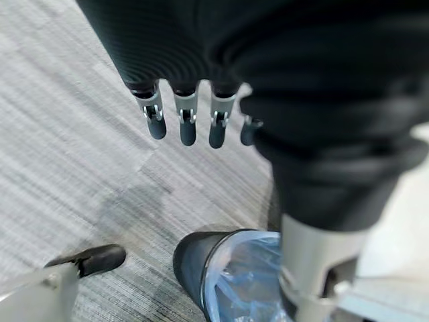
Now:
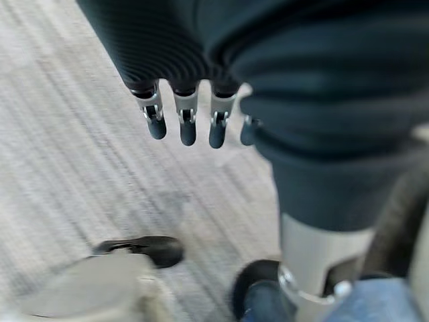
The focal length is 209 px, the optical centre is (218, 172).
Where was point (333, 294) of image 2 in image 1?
on the gripper
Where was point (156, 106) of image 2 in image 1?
on the gripper
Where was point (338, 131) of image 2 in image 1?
on the gripper
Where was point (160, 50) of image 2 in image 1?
on the gripper
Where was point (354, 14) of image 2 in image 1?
on the gripper
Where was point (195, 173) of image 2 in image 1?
[102, 192]
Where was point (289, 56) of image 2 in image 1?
on the gripper
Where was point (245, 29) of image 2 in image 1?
on the gripper
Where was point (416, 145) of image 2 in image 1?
on the gripper
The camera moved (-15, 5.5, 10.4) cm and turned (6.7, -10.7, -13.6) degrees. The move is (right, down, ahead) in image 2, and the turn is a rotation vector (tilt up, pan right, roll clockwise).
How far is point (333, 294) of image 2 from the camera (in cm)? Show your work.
Match in image 1: it moves with the camera, so can't triangulate
Estimated depth ≈ 11.0 cm
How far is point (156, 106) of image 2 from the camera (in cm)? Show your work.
Match in image 1: it moves with the camera, so can't triangulate
Estimated depth ≈ 15.8 cm
